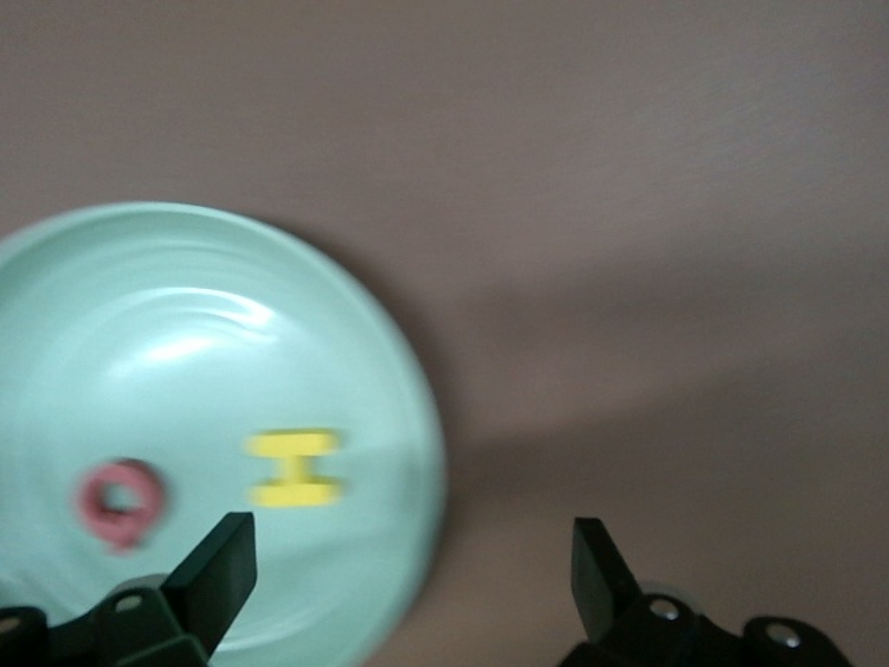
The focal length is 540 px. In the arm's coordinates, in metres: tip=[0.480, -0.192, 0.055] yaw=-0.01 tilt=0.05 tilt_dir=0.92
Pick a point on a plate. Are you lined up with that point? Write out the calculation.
Plate: at (181, 339)
Spot straight below the gripper: (418, 499)
Offset right in the picture ≈ -0.097 m
Offset up in the picture ≈ 0.061 m
Picture right, in the arm's axes = (cos(yaw), sin(yaw)) = (cos(-0.01), sin(-0.01)) = (1.000, -0.010)
Picture up, in the arm's axes = (-sin(yaw), cos(yaw)) = (0.010, 1.000)
Move = offset right · picture right + offset up · picture up = -0.097 · (1.000, -0.010) + 0.061 · (0.010, 1.000) = (-0.096, 0.062) m
New position = tip + move = (0.480, -0.192) + (-0.096, 0.062) = (0.384, -0.130) m
Distance to move = √((-0.096)² + 0.062²) = 0.114 m
Lined up (within 0.02 m)? 0.114 ≥ 0.02, so no
